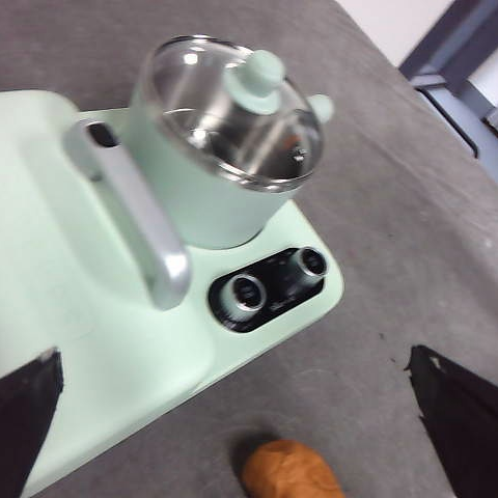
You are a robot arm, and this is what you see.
1. Aligning with the potato. Lateral correction? Vertical correction (mm)? Count right and down as positive.
(39, 203)
2. how far to the lid from gripper tips in each direction
In mm, please. Use signs: + is right and down and forward.
(-3, -45, 272)
3. would 200mm of forward travel leave the gripper short of the potato
(yes/no)
No.
